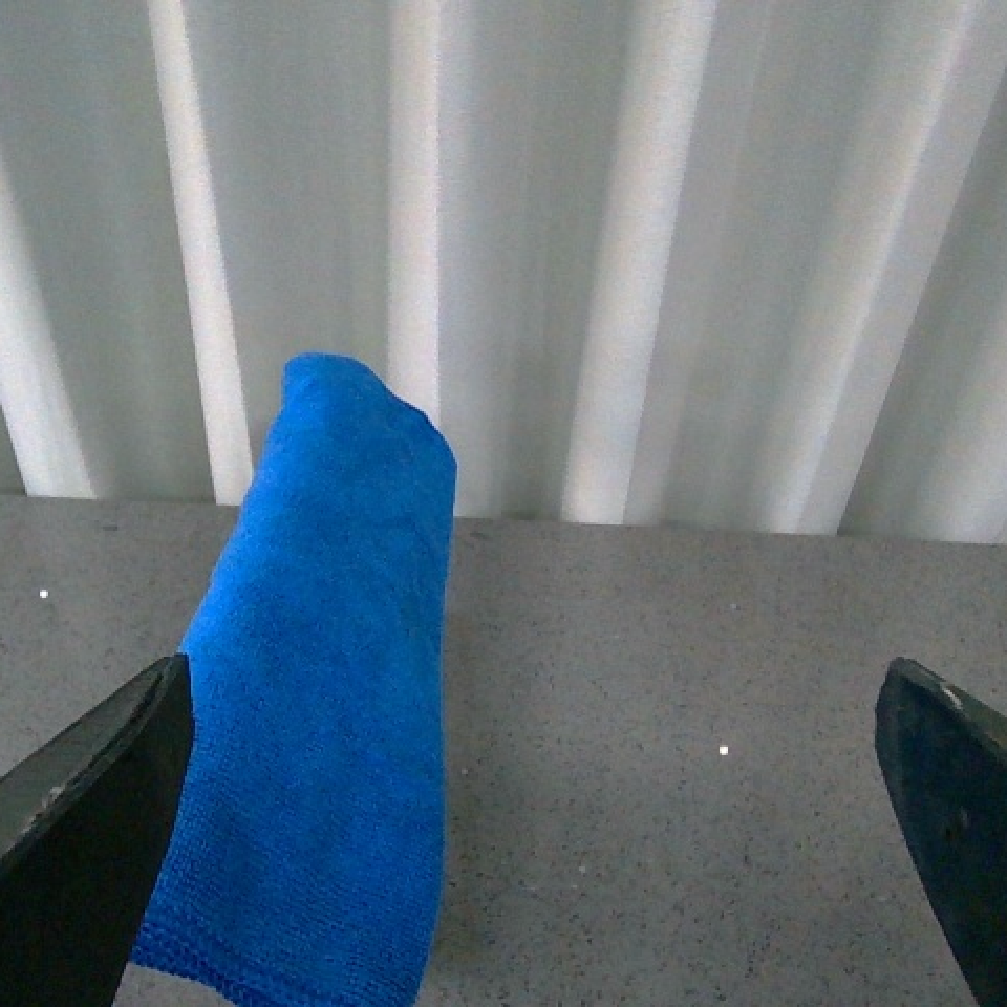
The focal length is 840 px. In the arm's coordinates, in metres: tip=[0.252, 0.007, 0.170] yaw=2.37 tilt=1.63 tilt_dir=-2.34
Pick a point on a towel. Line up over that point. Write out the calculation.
Towel: at (298, 882)
Spot straight below the gripper: below the image
Offset right in the image ≈ -0.050 m
Offset up in the image ≈ 0.090 m
Image right, in the arm's axes = (cos(yaw), sin(yaw)) = (cos(2.37), sin(2.37)) = (-0.717, 0.697)
Image up, in the arm's axes = (-sin(yaw), cos(yaw)) = (-0.697, -0.717)
Move = offset right * image right + offset up * image up = -0.050 * (-0.717, 0.697) + 0.090 * (-0.697, -0.717) = (-0.027, -0.099) m
New position = tip + move = (0.252, 0.007) + (-0.027, -0.099) = (0.225, -0.092) m
Distance to move = sqrt((-0.027)^2 + (-0.099)^2) = 0.103 m
Lined up before the move (within 0.02 m)? 0.103 >= 0.02, so no
